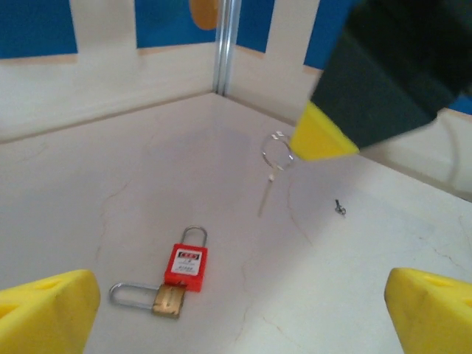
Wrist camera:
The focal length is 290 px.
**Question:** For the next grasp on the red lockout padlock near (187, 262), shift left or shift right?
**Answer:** left

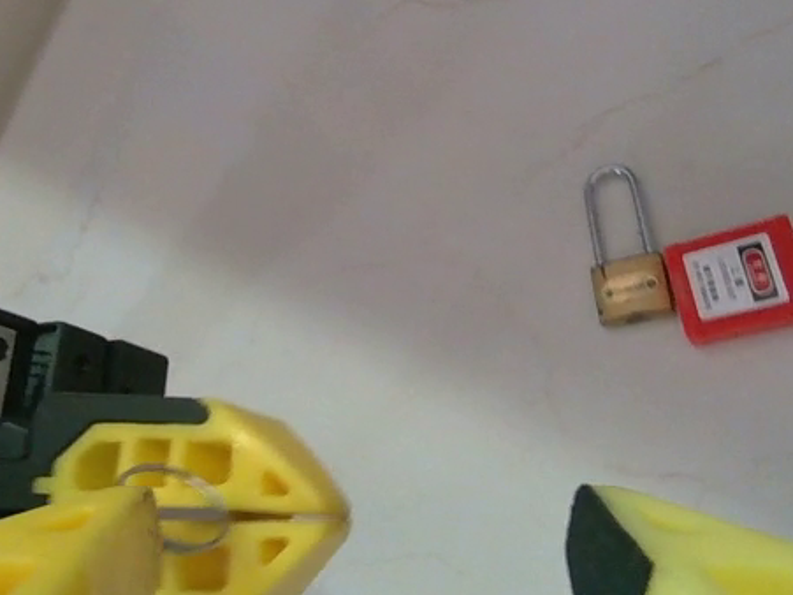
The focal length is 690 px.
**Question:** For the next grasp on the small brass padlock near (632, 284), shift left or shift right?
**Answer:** right

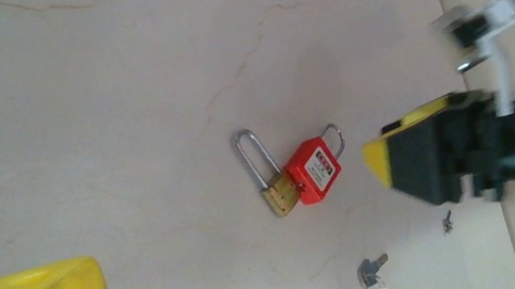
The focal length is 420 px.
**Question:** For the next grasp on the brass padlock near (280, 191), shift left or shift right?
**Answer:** left

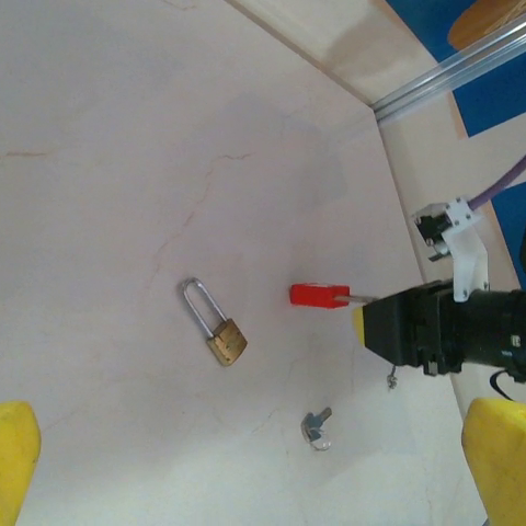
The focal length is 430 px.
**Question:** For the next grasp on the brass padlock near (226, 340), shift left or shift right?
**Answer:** left

